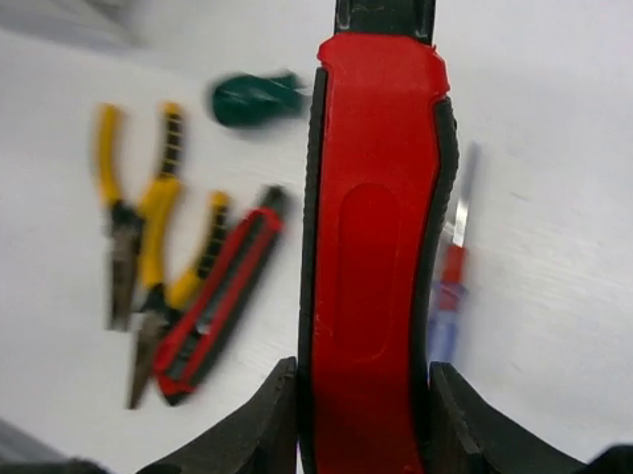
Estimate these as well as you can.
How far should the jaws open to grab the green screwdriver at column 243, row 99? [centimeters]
3.0 centimeters
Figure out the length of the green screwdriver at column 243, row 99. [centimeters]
5.9 centimeters
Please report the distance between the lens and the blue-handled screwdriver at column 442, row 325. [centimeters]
29.2 centimeters
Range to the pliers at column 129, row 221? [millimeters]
362 millimeters
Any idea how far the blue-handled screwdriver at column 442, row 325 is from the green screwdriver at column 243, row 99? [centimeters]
18.6 centimeters
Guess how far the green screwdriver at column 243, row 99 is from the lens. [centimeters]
32.3 centimeters
